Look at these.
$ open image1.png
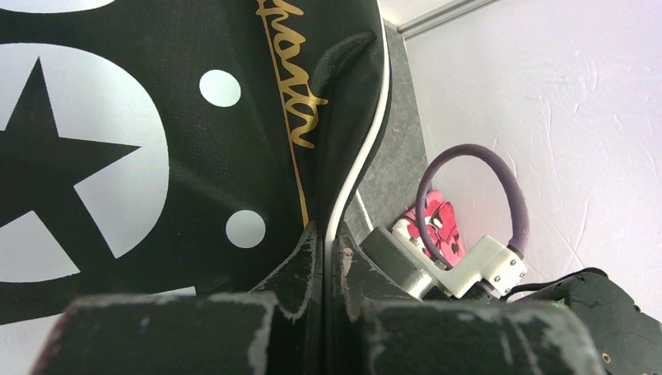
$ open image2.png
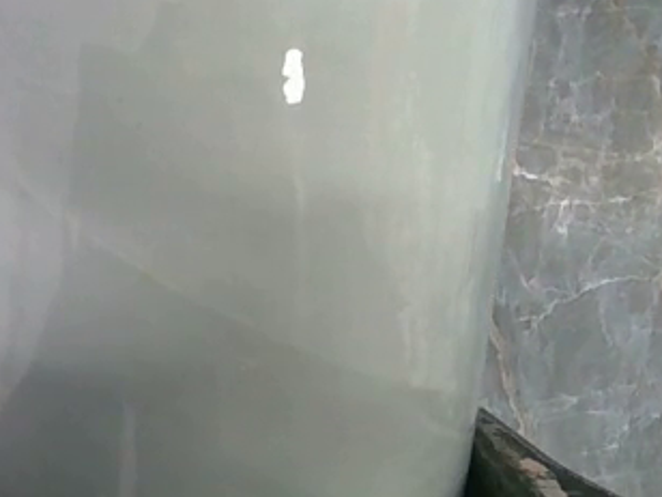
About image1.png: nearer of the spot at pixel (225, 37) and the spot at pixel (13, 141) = spot at pixel (13, 141)
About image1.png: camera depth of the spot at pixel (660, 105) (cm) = 58.3
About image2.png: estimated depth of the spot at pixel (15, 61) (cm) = 7.4
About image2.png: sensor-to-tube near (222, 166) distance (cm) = 7.6
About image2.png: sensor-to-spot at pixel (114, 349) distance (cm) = 8.3
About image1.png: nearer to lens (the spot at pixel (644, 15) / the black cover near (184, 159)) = black cover near (184, 159)
